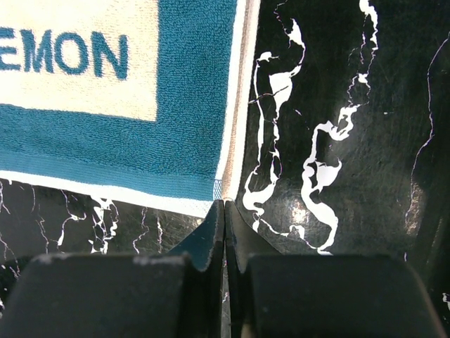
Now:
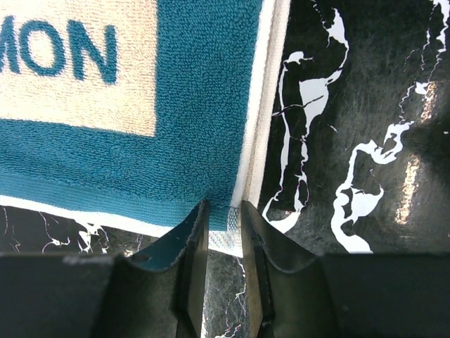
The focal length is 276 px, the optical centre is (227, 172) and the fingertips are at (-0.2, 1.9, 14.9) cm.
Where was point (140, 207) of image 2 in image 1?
[144, 180]
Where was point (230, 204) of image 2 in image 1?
[215, 177]
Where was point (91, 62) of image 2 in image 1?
[107, 63]
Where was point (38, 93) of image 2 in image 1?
[66, 88]
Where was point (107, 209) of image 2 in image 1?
[117, 182]
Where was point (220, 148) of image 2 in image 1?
[206, 129]
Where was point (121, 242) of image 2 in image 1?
[128, 215]
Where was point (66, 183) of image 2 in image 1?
[84, 162]
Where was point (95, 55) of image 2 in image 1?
[111, 57]
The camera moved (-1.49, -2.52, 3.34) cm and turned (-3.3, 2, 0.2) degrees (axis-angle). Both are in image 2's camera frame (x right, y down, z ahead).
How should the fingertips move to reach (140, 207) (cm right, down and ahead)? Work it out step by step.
Match in image 1: (144, 180)
Lens distortion: small
Corrected for the turn = (144, 180) rotated by (3.3, -2, -0.2) degrees = (133, 164)
Shift in y = 164 - 207 = -43 px
Pixels from centre = 164 - 172 = -8 px
Depth = (focal length × move down - pixels from centre × move ahead) / shift = (276 × (-2.52) - (-8) × 3.34) / (-43) = (-695.52 - (-26.72)) / (-43) = -668.8 / (-43) = 15.6 cm
Right of the camera = (x - centre x) × depth / focal length = (140 - 227) × 15.6 / 276 = -4.9 cm
Down from the camera = (y - centre y) × depth / focal length = (207 - 172) × 15.6 / 276 = 2.0 cm
Offset = (right, down, depth) - fingertips = (-4.9, 2.0, 15.6) - (-0.2, 1.9, 14.9) = (-4.7, 0.1, 0.7) cm
Would closing now pinch that exact spot? maybe
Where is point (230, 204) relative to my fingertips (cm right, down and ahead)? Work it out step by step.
Match in image 1: (215, 177)
Lens distortion: small
Corrected for the turn = (215, 177) rotated by (3.3, -2, -0.2) degrees = (205, 161)
Shift in y = 161 - 204 = -43 px
Pixels from centre = 161 - 172 = -11 px
Depth = (focal length × move down - pixels from centre × move ahead) / shift = (276 × (-2.52) - (-11) × 3.34) / (-43) = (-695.52 - (-36.74)) / (-43) = -658.78 / (-43) = 15.3 cm
Right of the camera = (x - centre x) × depth / focal length = (230 - 227) × 15.3 / 276 = 0.2 cm
Down from the camera = (y - centre y) × depth / focal length = (204 - 172) × 15.3 / 276 = 1.8 cm
Offset = (right, down, depth) - fingertips = (0.2, 1.8, 15.3) - (-0.2, 1.9, 14.9) = (0.4, -0.1, 0.4) cm
Would closing now pinch that exact spot? yes
